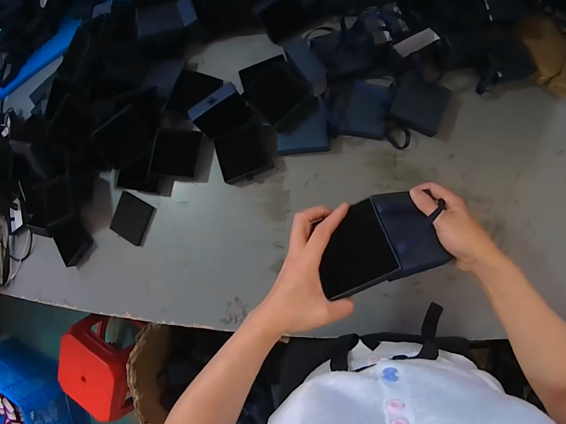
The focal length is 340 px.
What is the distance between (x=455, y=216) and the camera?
337 millimetres

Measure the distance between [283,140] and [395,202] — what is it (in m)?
0.268

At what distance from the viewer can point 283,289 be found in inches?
13.24

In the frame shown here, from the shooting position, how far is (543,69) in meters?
0.490

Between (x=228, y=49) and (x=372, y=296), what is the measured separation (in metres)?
0.556

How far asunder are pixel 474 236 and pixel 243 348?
275 mm

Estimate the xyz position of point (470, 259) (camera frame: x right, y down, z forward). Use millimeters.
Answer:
(206, 50, 327)

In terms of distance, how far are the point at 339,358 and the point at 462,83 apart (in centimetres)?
53.6

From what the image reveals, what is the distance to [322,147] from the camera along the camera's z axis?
569mm

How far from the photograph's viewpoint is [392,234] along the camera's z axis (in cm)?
33.7

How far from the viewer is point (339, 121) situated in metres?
0.547

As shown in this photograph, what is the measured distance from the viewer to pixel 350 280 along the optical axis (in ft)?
1.128

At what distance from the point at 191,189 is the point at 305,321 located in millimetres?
385

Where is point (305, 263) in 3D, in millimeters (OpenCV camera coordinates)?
(22, 52, 339)

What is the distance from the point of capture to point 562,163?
0.511 m

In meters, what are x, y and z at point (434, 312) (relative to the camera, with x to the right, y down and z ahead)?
(0.244, 0.162, 0.491)

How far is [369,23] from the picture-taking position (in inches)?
19.78

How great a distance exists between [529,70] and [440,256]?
0.492 metres
